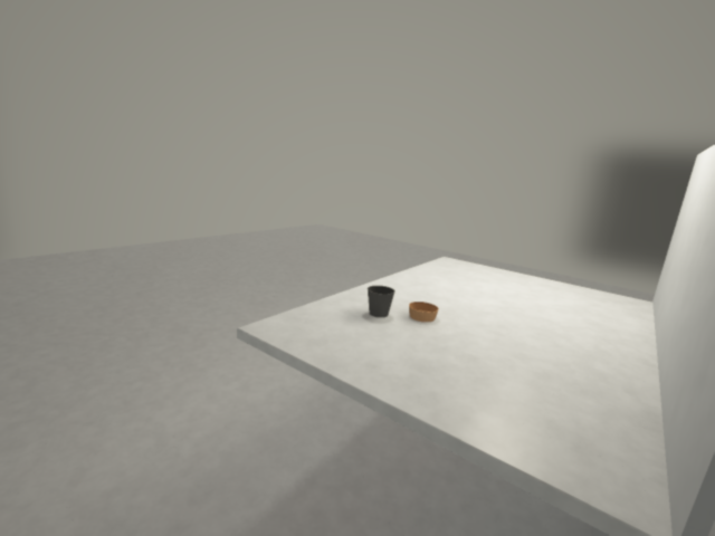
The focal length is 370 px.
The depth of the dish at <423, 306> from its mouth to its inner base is 0.026 m.
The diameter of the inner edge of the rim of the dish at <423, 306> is 0.084 m.
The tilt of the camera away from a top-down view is 75°.
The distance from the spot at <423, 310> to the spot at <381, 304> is 0.156 m.
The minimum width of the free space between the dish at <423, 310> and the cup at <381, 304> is 0.051 m.
